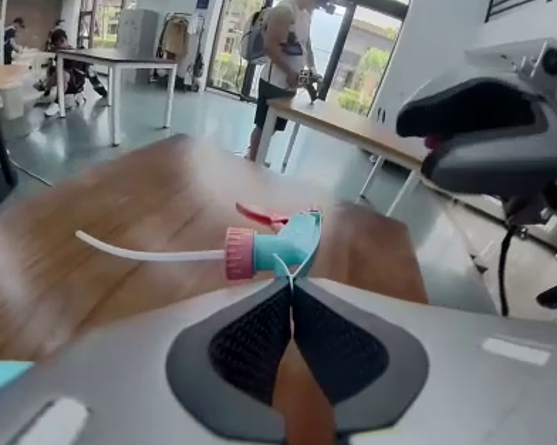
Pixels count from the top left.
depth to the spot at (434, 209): 9 feet
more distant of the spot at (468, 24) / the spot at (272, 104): the spot at (468, 24)
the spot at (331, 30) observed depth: 9 feet
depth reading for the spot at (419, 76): 8 feet
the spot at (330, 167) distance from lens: 8 feet
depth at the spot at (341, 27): 9 feet
